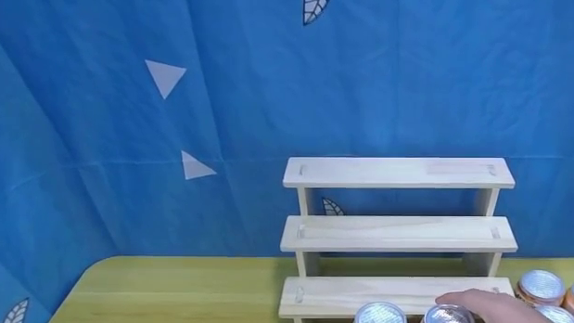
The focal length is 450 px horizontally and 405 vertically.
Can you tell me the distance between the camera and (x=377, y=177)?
0.584 m

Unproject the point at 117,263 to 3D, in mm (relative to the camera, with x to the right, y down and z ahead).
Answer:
(-284, 195, 808)

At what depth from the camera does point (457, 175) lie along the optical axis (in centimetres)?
56.9

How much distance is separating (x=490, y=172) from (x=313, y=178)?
233 mm

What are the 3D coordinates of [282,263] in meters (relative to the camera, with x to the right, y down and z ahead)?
(-0.008, 0.193, 0.768)

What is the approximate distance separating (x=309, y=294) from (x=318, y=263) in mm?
195

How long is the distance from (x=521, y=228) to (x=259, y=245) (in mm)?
447

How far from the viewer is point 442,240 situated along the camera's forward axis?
0.540m

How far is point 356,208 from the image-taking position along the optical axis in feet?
2.279

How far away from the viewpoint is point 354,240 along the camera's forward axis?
555 mm

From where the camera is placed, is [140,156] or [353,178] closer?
[353,178]

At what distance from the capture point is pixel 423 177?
572mm

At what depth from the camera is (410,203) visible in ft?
2.225

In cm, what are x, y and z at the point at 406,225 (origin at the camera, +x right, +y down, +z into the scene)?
(15.6, 9.1, 57.1)

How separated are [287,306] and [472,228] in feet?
0.859

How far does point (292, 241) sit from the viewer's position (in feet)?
1.857

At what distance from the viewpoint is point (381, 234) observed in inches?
22.13

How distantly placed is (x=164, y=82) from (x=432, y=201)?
0.413 m

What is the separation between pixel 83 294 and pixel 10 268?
11.3cm

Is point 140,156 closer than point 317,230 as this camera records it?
No
